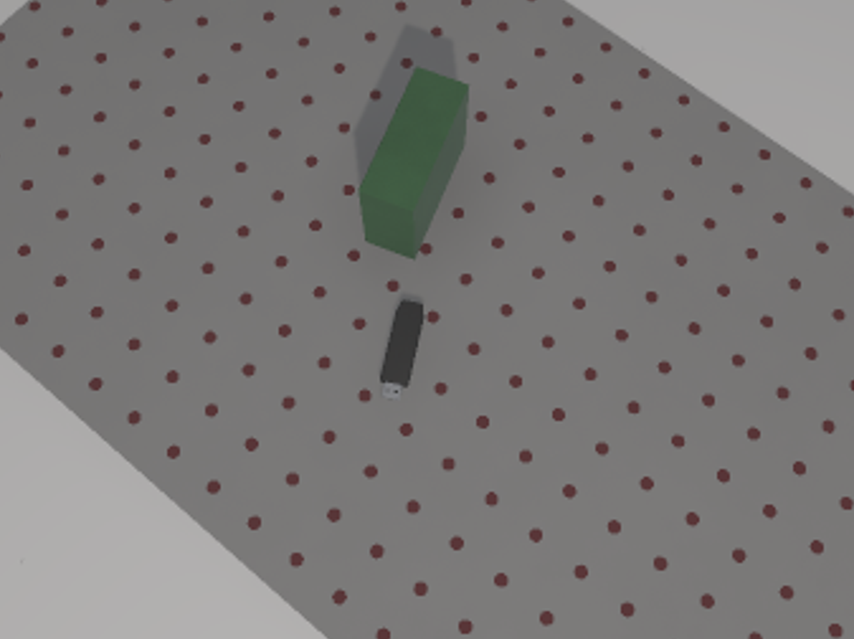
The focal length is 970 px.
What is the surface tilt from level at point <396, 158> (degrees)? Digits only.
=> 0
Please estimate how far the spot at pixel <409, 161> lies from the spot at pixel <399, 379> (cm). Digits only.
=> 10
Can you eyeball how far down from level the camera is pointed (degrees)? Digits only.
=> 71
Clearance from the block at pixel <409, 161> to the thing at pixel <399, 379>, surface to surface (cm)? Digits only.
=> 2
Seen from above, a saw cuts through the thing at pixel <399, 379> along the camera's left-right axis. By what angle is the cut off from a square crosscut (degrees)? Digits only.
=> 12
